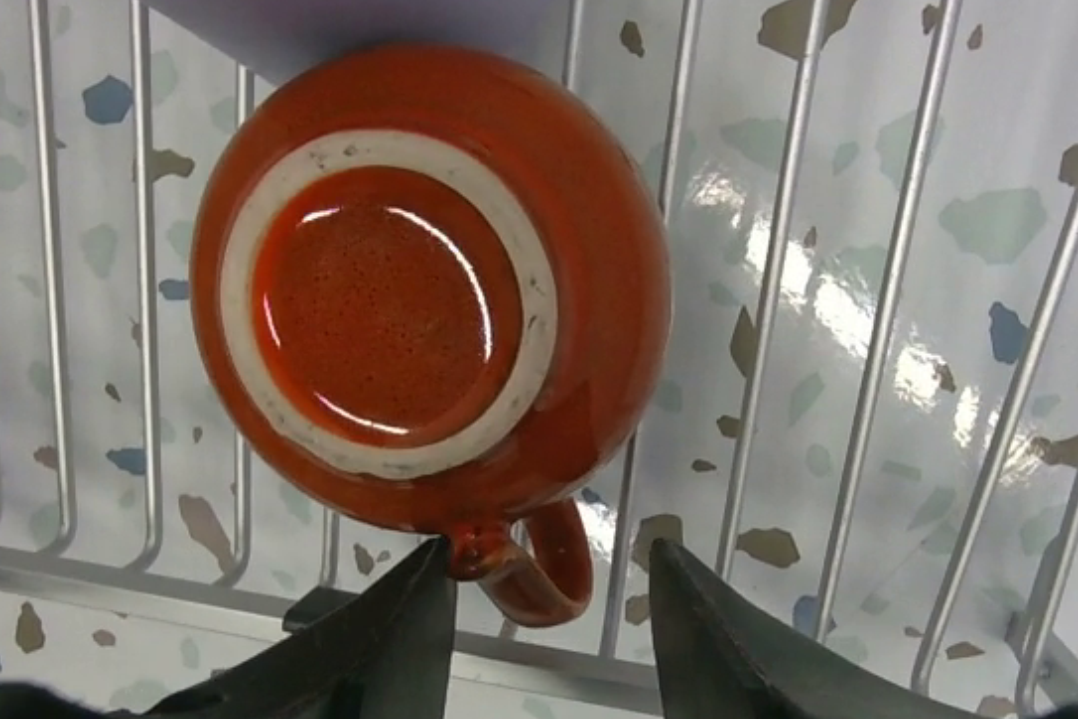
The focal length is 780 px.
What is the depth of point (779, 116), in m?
0.192
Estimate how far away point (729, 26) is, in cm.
18.8
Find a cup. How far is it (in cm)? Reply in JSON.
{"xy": [429, 277], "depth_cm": 10.9}
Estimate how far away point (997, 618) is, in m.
0.216
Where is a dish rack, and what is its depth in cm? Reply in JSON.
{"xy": [50, 571], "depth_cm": 17.8}
